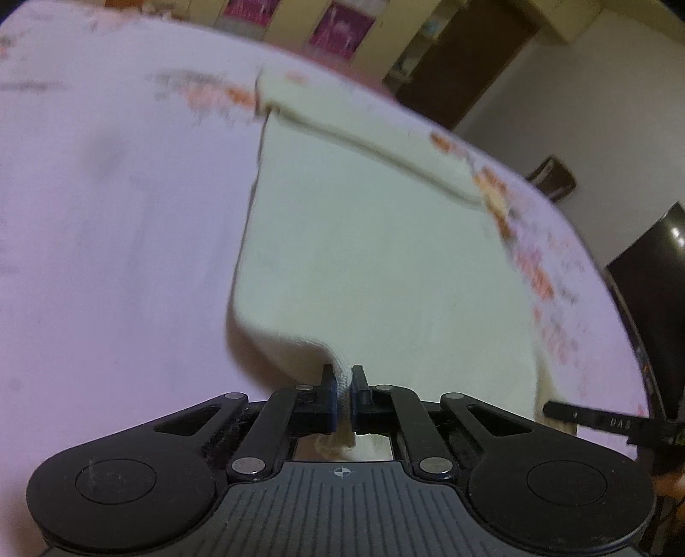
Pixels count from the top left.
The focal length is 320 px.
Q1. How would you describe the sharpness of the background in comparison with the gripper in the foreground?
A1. The background is noticeably blurrier than the gripper in the foreground.

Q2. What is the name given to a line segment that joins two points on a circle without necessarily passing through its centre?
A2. Such a line segment is called a chord.

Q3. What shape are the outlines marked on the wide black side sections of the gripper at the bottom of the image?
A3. Round, like circles or ovals

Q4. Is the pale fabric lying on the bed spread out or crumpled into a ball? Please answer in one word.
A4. Spread

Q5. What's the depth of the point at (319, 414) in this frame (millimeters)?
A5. The point at (319, 414) has a depth from the camera of 93 mm.

